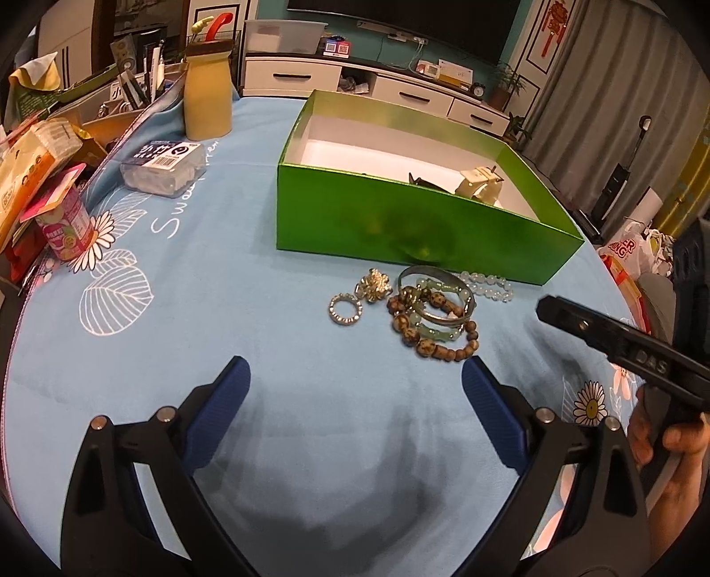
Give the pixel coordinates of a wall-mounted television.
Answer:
(399, 22)

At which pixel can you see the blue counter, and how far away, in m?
(221,310), 0.160 m

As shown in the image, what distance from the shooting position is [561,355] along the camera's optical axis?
7.78 inches

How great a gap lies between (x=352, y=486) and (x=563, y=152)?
9.275 ft

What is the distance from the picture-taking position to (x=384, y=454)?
0.422ft

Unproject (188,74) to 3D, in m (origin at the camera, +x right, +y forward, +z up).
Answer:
(-0.207, 0.216, 0.257)

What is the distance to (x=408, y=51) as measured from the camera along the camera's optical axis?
58.14 inches

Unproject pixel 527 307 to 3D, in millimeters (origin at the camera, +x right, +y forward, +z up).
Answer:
(167, 225, -25)

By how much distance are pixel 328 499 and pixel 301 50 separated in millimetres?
1910

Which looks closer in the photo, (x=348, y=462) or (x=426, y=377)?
(x=348, y=462)

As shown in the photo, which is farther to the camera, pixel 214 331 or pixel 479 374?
pixel 214 331

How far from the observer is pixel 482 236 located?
0.193m

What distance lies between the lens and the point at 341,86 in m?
1.477

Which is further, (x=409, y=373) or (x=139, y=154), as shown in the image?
(x=139, y=154)

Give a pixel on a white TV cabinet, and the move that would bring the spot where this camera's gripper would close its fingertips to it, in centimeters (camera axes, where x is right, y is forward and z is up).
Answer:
(399, 89), offset (30.2, 137.1, 133.6)

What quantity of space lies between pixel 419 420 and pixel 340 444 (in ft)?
0.162

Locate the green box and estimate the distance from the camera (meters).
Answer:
(399, 213), 0.174 meters

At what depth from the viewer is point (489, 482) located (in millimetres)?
123

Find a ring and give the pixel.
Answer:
(345,309)

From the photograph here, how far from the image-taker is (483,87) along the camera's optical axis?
5.366ft

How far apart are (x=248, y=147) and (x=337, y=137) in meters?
0.115

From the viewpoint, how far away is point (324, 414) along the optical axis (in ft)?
0.450
